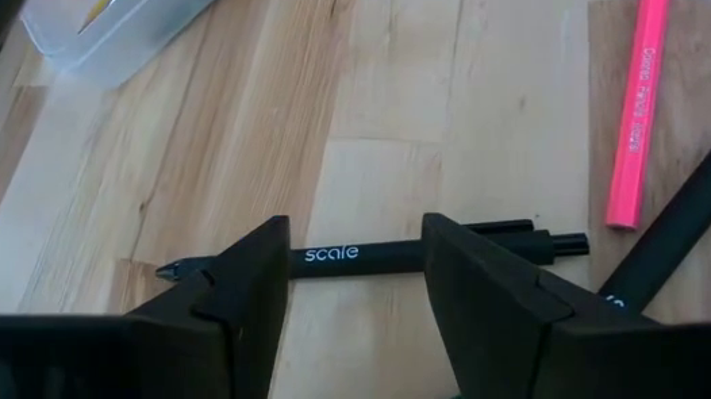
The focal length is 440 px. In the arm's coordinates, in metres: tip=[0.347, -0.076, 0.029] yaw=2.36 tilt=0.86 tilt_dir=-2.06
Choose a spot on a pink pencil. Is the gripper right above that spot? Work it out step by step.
Pink pencil: pixel (644, 75)
Going straight down, the gripper lands at: (385, 267)
Offset right in the picture ≈ 0.085 m
Offset up in the picture ≈ 0.051 m
Picture right, in the arm's axes = (cos(yaw), sin(yaw)) = (cos(2.36), sin(2.36)) = (-0.710, 0.704)
Picture up, in the arm's axes = (-sin(yaw), cos(yaw)) = (-0.704, -0.710)
Move = offset right * picture right + offset up * picture up = 0.085 * (-0.710, 0.704) + 0.051 * (-0.704, -0.710) = (-0.096, 0.024) m
Target = tip + move = (0.347, -0.076) + (-0.096, 0.024) = (0.251, -0.052) m
Length of the move = sqrt((-0.096)^2 + 0.024^2) = 0.099 m
Lined up (within 0.02 m)? 0.099 >= 0.02, so no
